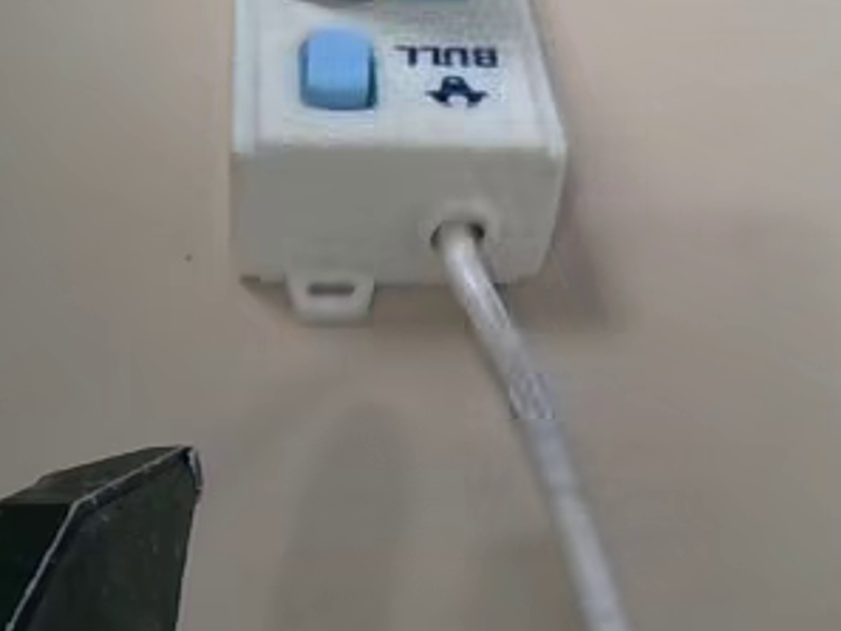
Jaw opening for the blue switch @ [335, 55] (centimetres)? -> 1.1
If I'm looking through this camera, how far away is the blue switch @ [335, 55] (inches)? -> 7.1
